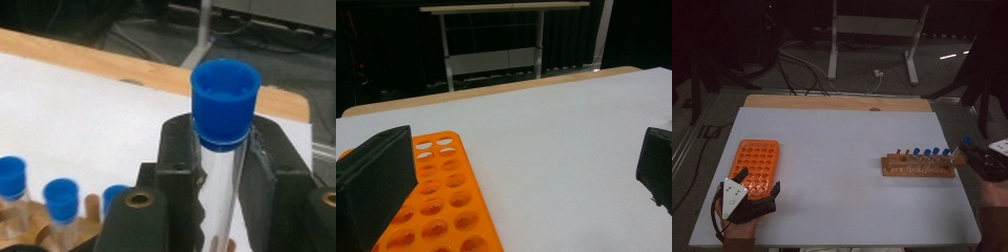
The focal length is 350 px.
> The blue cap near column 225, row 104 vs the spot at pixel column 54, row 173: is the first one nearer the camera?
yes
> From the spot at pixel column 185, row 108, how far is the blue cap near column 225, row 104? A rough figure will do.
37 cm
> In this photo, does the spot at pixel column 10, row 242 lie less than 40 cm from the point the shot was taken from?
yes
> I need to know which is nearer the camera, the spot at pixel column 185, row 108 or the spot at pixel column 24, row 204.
the spot at pixel column 24, row 204
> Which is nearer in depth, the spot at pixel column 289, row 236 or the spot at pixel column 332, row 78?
the spot at pixel column 289, row 236
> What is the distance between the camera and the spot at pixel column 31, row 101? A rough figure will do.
43 cm
